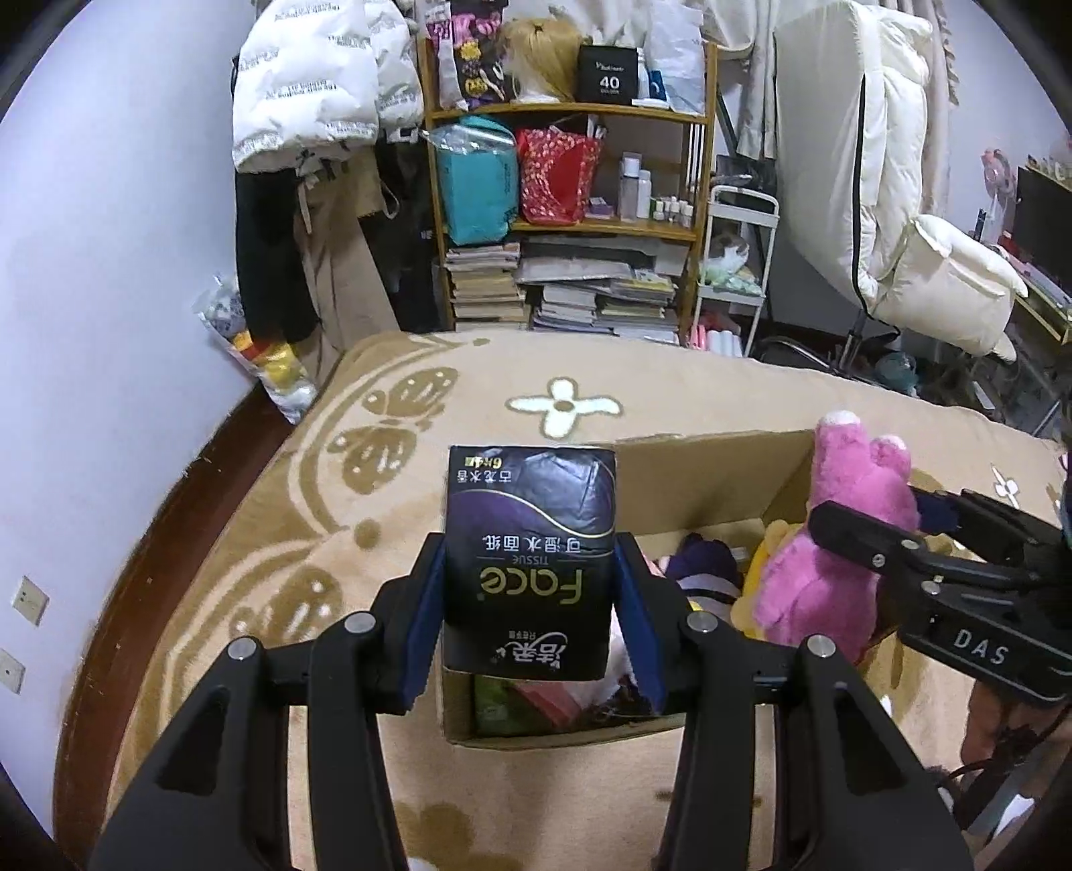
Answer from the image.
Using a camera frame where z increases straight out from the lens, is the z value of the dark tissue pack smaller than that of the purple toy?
yes
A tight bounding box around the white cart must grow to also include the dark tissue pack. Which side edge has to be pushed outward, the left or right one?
left
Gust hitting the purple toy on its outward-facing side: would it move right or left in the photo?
left
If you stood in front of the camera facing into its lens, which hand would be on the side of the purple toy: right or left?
left
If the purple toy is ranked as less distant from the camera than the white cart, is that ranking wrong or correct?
correct
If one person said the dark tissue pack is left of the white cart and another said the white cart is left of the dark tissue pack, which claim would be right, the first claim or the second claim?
the first claim
